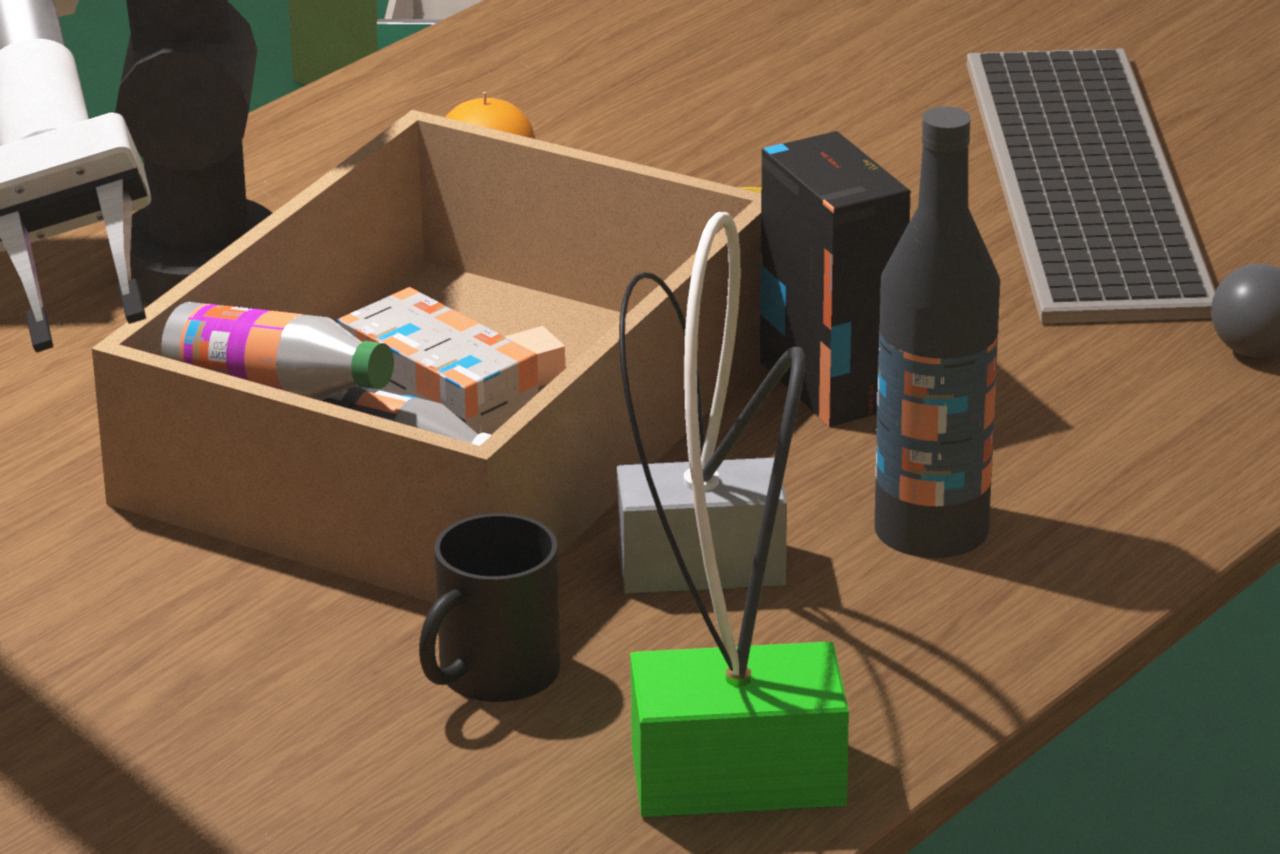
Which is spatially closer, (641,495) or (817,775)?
(817,775)

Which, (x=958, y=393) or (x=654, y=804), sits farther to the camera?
(x=958, y=393)

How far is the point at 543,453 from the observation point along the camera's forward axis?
2.45 metres

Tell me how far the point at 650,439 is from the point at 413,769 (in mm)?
376

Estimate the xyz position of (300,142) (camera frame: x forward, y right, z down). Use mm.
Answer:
(3028, -269, -225)

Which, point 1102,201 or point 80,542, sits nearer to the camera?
point 80,542

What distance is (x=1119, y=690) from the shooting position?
3.92m

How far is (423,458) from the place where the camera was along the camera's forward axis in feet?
7.89

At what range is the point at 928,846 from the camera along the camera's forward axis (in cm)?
369.7

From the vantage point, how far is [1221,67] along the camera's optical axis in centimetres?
313.2

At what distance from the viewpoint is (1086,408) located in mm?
2662

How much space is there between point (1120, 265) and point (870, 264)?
294 millimetres

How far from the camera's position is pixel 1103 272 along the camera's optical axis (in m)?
2.80

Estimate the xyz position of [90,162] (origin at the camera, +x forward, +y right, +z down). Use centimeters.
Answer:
(205.1, -29.4, -14.2)

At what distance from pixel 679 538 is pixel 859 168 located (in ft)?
1.05

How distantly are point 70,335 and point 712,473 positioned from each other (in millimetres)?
569

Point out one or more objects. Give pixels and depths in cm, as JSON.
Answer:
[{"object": "bottle", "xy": [276, 349], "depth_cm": 247.5}, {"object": "ball", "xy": [1249, 310], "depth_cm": 268.0}]

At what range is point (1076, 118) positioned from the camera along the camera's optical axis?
3.02 meters
